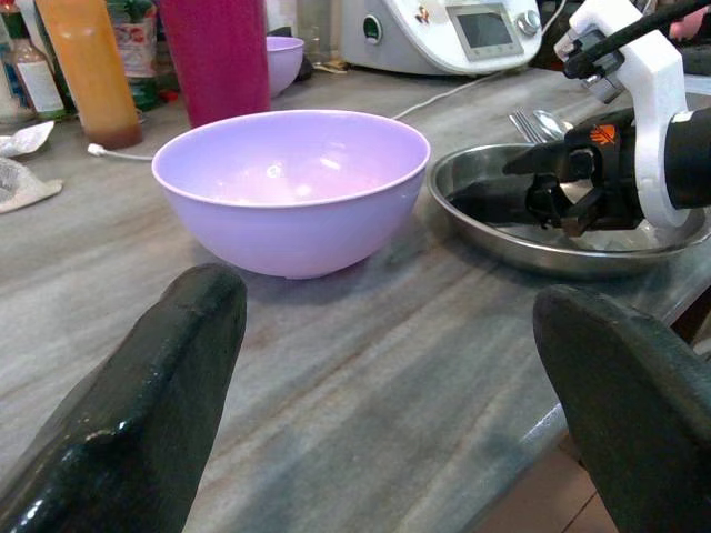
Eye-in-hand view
In this photo, of the point at 564,273 and the point at 37,99, the more distant one is the point at 37,99.
The point at 689,127 lies at roughly 197mm from the camera.
Out of the point at 232,52 and the point at 467,499, the one further from the camera is the point at 232,52.
Between the point at 328,378 and the point at 20,106, the one lying at greater depth is the point at 20,106.
The distance separating the point at 328,378 and the point at 232,52 is roughly 344mm.
The distance separating the point at 37,99 and the point at 467,499 is roughly 578mm.
